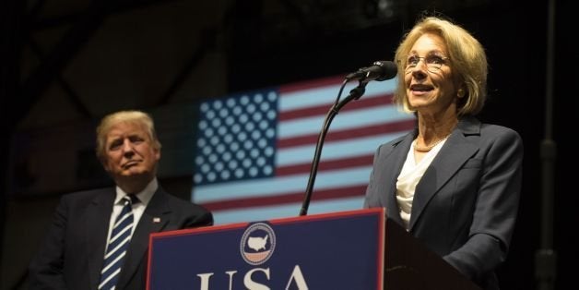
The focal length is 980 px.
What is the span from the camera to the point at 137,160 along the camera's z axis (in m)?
3.71

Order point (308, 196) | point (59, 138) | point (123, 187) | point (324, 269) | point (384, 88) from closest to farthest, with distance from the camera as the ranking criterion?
point (324, 269), point (308, 196), point (123, 187), point (384, 88), point (59, 138)

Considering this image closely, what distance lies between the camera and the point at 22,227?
6.96m

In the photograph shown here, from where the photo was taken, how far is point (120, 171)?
3697 millimetres

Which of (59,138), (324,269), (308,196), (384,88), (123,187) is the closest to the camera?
(324,269)

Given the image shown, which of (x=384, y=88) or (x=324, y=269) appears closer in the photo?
(x=324, y=269)

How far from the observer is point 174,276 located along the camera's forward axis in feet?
6.93

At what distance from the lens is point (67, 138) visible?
6457 mm

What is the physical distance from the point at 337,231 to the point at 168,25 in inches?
196

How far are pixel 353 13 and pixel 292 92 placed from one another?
0.72 meters

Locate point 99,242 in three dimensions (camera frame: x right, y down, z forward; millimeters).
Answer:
(-670, 342, 3443)

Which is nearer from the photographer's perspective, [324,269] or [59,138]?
[324,269]

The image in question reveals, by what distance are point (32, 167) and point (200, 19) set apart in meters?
1.51

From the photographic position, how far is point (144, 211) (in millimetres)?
3547

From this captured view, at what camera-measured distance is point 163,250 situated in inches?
84.9

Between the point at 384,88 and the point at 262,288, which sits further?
the point at 384,88

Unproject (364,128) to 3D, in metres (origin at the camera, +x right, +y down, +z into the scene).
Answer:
(0.36, -0.08, 4.72)

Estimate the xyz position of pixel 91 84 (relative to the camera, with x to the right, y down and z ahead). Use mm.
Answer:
(-1425, -435, 7051)

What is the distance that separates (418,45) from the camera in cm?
260

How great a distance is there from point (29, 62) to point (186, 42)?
4.87ft

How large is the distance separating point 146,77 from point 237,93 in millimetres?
1500

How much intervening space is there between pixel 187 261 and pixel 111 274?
1360mm

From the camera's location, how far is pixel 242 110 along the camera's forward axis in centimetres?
535
